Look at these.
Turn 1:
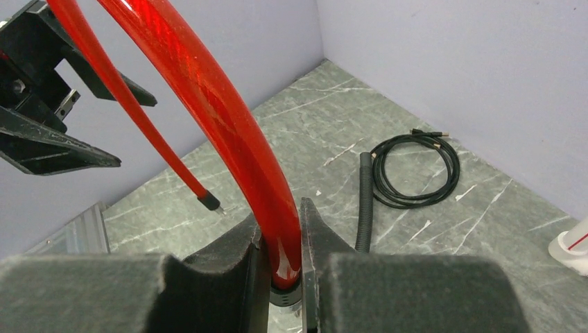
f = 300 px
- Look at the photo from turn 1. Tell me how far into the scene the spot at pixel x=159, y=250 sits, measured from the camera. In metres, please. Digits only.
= 0.624
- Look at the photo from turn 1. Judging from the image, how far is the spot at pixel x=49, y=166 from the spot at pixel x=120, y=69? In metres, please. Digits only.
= 0.385
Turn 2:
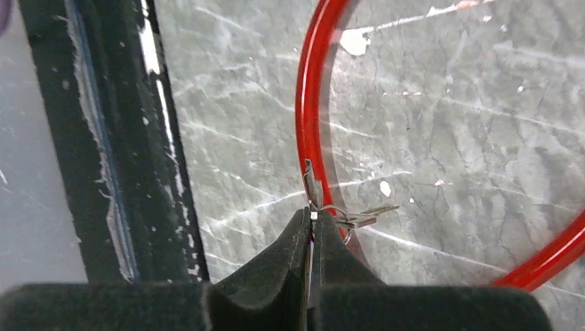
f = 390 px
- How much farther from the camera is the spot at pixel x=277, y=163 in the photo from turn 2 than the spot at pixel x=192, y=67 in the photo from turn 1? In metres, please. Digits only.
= 0.165
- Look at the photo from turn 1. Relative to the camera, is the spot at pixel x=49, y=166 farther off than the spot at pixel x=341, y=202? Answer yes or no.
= No.
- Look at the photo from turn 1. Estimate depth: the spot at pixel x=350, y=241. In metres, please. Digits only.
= 0.528
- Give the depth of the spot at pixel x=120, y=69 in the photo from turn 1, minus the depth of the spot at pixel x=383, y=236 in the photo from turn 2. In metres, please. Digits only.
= 0.382
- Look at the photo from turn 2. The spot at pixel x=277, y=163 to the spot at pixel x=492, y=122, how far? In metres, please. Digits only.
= 0.121
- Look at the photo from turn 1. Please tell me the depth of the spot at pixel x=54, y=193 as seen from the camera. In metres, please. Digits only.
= 0.677
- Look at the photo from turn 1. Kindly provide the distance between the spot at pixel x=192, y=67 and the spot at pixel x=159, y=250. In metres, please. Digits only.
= 0.646
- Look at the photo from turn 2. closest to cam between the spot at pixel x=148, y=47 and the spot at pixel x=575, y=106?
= spot at pixel x=575, y=106
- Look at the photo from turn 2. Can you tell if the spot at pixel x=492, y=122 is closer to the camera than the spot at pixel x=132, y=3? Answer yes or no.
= Yes.
